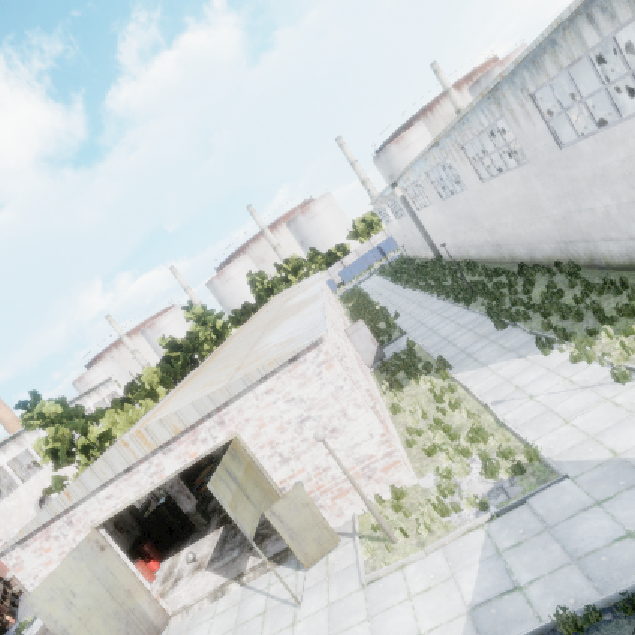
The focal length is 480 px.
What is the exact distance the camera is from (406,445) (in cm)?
1551

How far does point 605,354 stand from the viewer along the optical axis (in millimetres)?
13737

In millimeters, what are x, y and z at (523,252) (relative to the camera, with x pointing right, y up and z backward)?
(10335, 3106, -26344)

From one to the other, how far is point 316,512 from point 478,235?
23559 millimetres

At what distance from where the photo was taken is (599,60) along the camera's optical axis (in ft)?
134

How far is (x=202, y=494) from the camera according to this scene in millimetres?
23828

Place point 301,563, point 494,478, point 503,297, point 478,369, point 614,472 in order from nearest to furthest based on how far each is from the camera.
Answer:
point 614,472, point 494,478, point 301,563, point 478,369, point 503,297

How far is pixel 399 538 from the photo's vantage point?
37.3ft

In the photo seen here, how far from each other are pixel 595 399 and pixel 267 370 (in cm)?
814

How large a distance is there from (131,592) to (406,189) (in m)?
36.0

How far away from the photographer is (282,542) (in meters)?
14.4

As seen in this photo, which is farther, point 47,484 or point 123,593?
point 47,484

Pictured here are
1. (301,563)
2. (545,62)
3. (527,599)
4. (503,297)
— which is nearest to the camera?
(527,599)

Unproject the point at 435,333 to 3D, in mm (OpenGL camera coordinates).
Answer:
(5972, -976, -25757)

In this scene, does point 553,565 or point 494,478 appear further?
point 494,478

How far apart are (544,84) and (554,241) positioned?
7539 mm

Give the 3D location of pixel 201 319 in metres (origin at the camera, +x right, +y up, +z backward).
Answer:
(-15.48, -0.51, -62.35)

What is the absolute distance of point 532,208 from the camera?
2251cm

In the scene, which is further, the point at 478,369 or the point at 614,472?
the point at 478,369

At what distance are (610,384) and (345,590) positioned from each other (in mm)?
8315

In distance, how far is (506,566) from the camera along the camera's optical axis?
29.4ft

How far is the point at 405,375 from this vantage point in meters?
22.5

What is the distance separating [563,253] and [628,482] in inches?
586
